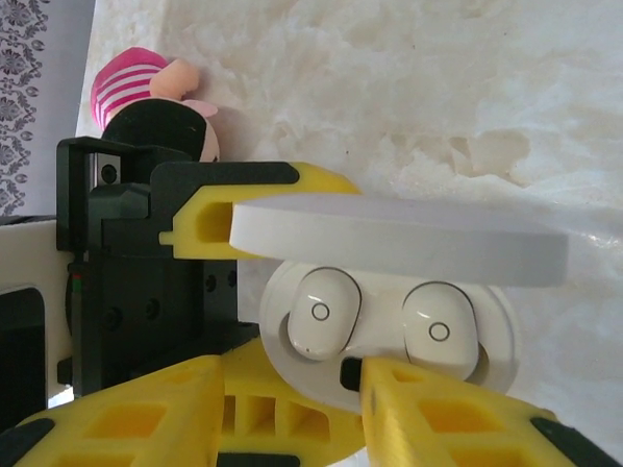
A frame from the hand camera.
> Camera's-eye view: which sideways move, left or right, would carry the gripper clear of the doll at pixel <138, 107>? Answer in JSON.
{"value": "right"}
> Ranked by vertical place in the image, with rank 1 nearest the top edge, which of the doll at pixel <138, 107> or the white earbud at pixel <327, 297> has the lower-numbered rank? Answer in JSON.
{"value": "the doll"}
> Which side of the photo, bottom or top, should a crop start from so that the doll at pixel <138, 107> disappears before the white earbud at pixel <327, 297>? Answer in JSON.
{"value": "top"}
